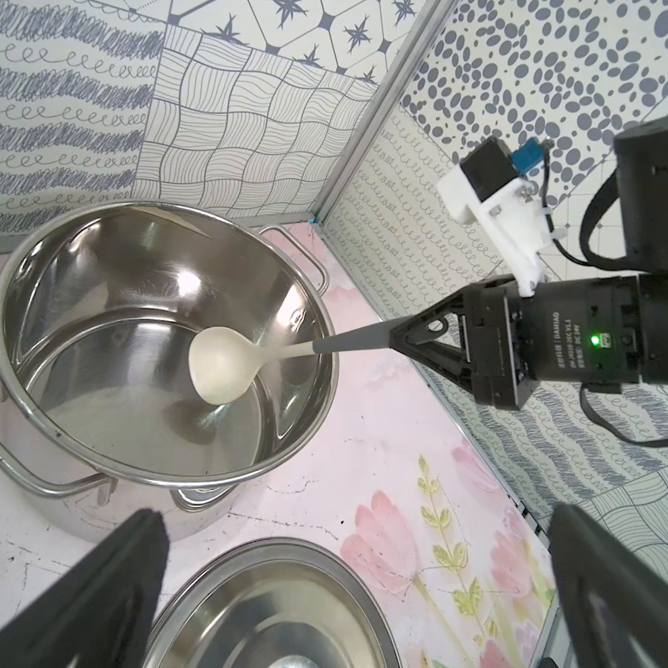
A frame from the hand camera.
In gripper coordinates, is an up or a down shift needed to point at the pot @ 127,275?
down
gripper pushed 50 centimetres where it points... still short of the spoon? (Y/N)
N
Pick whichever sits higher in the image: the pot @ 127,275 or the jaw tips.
the pot @ 127,275
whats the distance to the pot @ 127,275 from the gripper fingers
42.1 centimetres
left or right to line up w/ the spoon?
left
